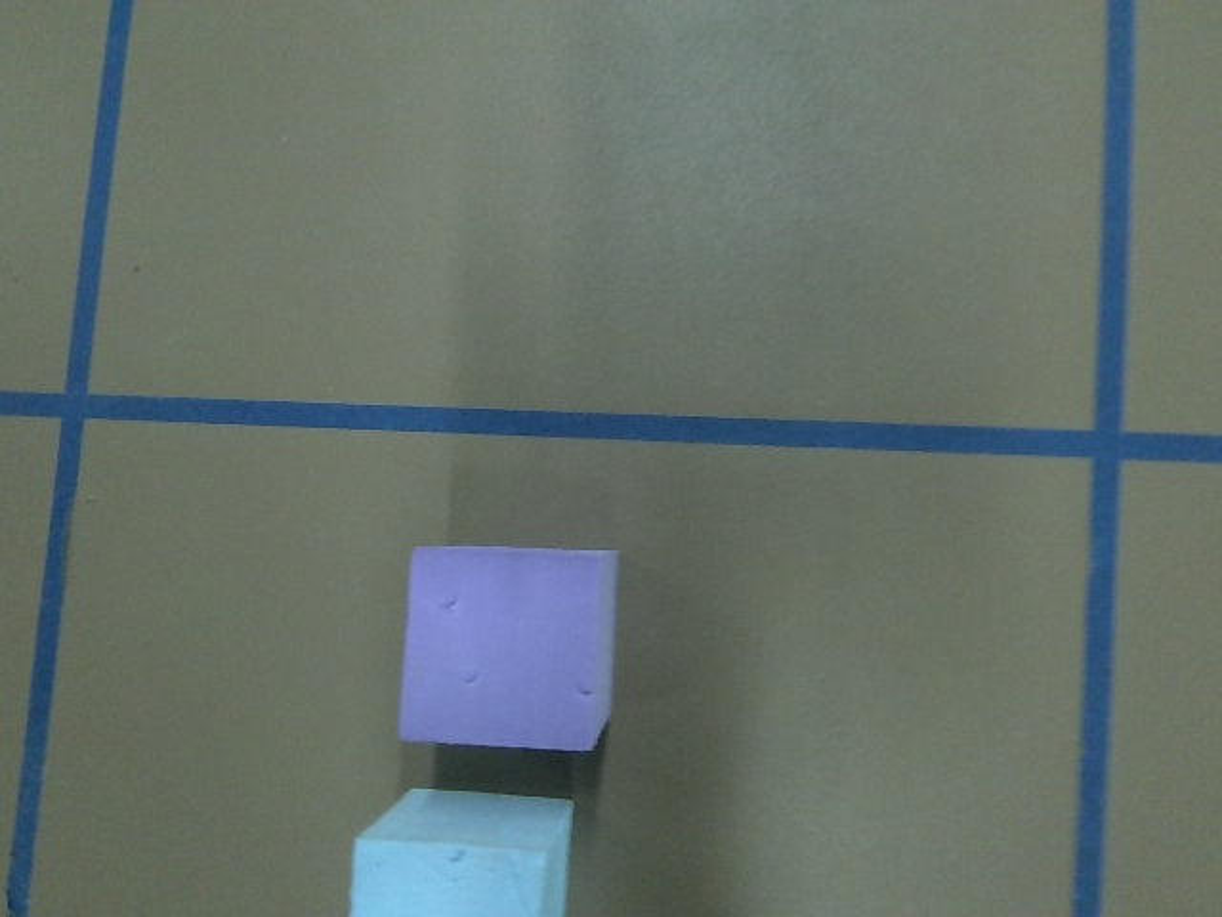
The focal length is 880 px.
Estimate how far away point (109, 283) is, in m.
0.36
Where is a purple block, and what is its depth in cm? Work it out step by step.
Pixel: (510, 625)
Opposite edges: (504, 746), (511, 549)
Apparent span = sqrt((511 - 504)^2 + (746 - 549)^2) = 197 px
Physical span: about 6.0 cm
Distance from the camera = focal length * physical span / apparent span = 880 * 6.0 / 197 = 26.8 cm
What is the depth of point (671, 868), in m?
0.32
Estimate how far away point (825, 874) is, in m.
0.32
